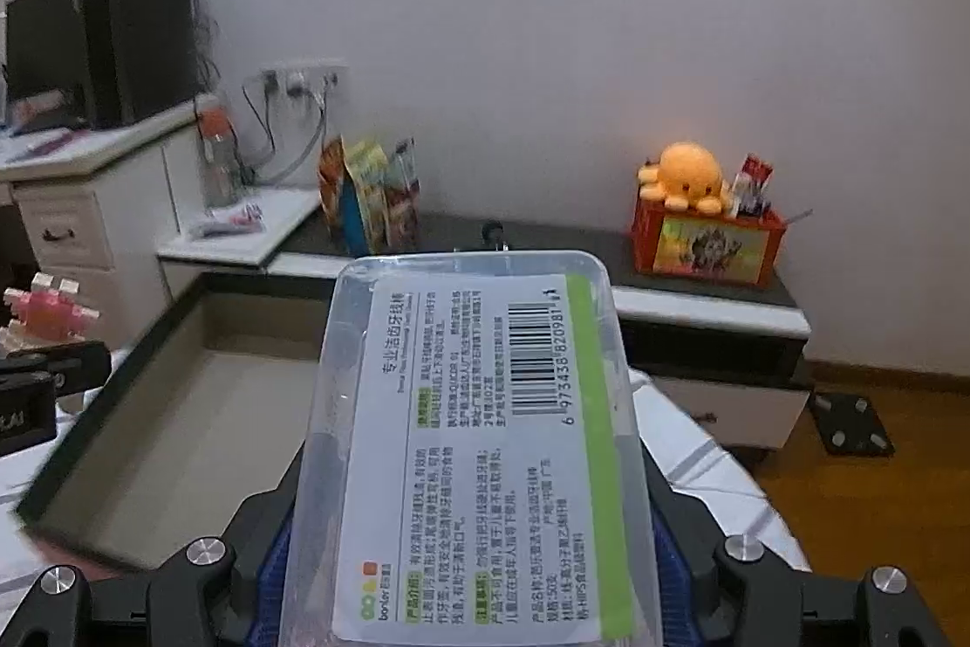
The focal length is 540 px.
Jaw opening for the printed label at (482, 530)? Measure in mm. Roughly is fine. 47 mm
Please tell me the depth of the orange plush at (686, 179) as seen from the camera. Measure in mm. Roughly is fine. 1019 mm
